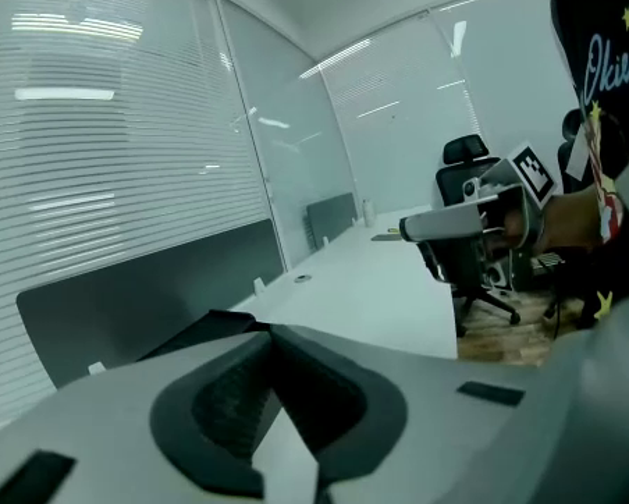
Query: Quick one: depth of point (220, 308)? Report lengths in cm.
Result: 57.9
Query: Quick one: depth of point (284, 220)? Report lengths in cm.
Result: 91.9
Query: Quick one: depth of point (397, 174)? Report lengths in cm.
Result: 169.2
Query: Quick one: depth of point (439, 287)? Report lengths in cm.
Result: 51.3
Query: Quick one: depth of point (404, 195)? Report lengths in cm.
Result: 172.5
Query: Quick one: depth of point (304, 42)? Report lengths in cm.
Result: 135.6
Query: camera to point (116, 210) distance pls
Report lengths in cm.
Result: 35.2
